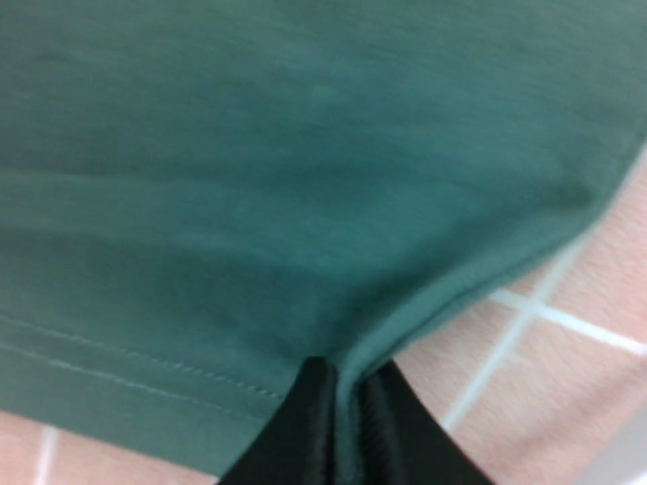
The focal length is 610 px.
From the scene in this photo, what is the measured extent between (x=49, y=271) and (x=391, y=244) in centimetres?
6.1

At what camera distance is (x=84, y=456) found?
135 mm

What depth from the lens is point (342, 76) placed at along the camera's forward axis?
0.294 feet

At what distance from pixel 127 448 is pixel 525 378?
0.085 meters

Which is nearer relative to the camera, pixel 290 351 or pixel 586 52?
pixel 586 52

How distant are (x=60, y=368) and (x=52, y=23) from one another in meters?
0.067

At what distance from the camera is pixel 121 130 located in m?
0.096

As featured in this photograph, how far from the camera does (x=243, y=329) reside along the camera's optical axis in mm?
114

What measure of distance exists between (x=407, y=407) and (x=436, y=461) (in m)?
0.015

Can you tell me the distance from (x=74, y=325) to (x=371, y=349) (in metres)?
0.056

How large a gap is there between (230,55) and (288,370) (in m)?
0.060

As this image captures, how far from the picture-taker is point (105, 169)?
0.100 meters

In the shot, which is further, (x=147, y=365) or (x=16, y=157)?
(x=147, y=365)

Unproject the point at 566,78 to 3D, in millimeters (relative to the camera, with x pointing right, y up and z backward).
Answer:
(35, 23, -87)

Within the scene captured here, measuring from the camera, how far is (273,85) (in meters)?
0.091

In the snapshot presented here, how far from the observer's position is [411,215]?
0.100 m

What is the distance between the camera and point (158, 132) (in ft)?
0.314

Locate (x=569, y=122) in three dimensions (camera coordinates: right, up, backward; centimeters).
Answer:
(3.6, 1.8, -9.0)

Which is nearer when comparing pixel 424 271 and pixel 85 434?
pixel 424 271

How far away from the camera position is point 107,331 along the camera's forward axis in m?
0.117

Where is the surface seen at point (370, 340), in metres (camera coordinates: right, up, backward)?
(0.009, -0.018, -0.111)
